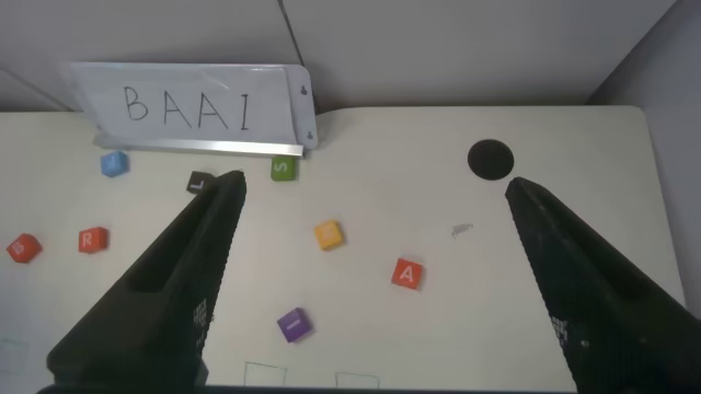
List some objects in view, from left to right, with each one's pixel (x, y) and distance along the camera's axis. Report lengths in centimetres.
red letter cube: [25, 247], 49.4 cm
red letter cube: [93, 240], 48.5 cm
blue letter cube: [113, 164], 51.9 cm
white sign board: [134, 105], 48.9 cm
black letter cube: [198, 181], 49.4 cm
green letter cube: [283, 167], 48.5 cm
purple letter cube: [295, 324], 42.0 cm
yellow cube: [329, 235], 44.7 cm
red letter cube: [406, 274], 42.3 cm

